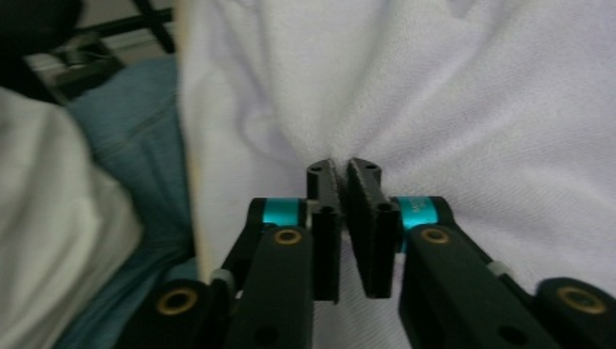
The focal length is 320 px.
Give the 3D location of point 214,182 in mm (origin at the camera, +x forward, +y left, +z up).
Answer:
(178, 52, -5)

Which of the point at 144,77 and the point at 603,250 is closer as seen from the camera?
the point at 603,250

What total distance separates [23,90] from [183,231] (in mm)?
271

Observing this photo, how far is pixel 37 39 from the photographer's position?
32.2 cm

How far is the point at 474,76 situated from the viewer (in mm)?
146

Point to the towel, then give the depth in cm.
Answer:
(471,109), 14.5 cm

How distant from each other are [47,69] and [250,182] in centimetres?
118.5

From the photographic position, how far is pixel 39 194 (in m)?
0.241

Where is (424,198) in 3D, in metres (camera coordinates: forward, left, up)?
(0.089, -0.033, -0.007)

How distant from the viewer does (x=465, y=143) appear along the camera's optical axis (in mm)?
146

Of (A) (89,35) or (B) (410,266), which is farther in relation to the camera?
(A) (89,35)

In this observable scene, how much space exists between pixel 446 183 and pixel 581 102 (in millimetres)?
79

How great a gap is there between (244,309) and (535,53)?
17.4 cm

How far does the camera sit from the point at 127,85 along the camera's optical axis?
1.078ft

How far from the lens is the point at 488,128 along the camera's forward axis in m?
0.146

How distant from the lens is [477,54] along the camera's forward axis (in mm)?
152

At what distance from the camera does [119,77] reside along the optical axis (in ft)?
1.101

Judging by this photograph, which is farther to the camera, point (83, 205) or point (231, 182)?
point (83, 205)
